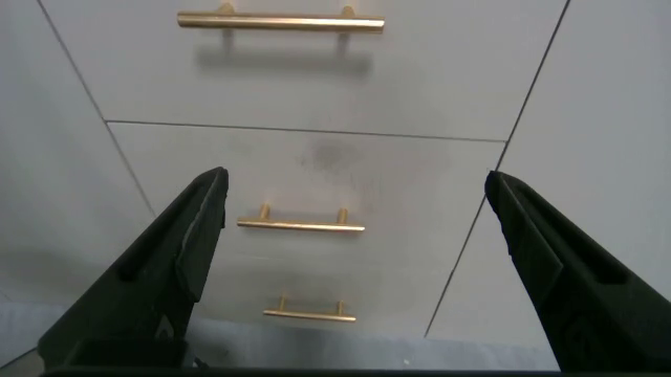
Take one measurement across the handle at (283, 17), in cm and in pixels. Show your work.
Real size ≈ 14.1 cm
Edge pixels: (177, 15), (384, 20)
Apparent size = √((384 − 177)² + (20 − 15)²) = 207 px
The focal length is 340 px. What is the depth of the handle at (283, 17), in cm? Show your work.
Distance = focal length × real size / apparent size = 340 × 14.1 / 207 = 23.2 cm
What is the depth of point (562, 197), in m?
0.396
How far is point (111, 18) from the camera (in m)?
0.265
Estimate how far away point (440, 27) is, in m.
0.263
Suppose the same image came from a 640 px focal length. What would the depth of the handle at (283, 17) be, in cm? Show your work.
Distance = focal length × real size / apparent size = 640 × 14.1 / 207 = 43.6 cm
